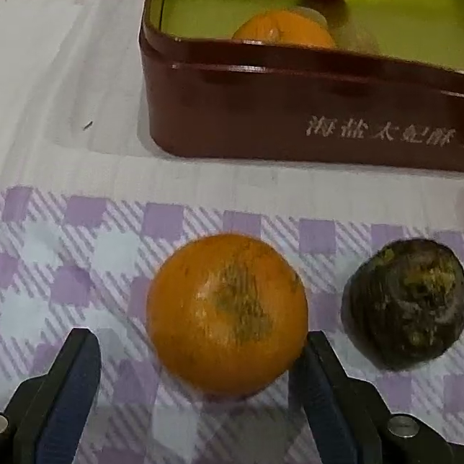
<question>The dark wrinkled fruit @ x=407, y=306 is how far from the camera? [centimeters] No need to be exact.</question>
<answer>11 centimetres</answer>
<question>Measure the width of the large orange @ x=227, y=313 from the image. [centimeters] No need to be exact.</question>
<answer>4 centimetres</answer>
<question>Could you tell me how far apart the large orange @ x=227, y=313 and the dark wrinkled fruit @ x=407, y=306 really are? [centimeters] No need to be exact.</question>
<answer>5 centimetres</answer>
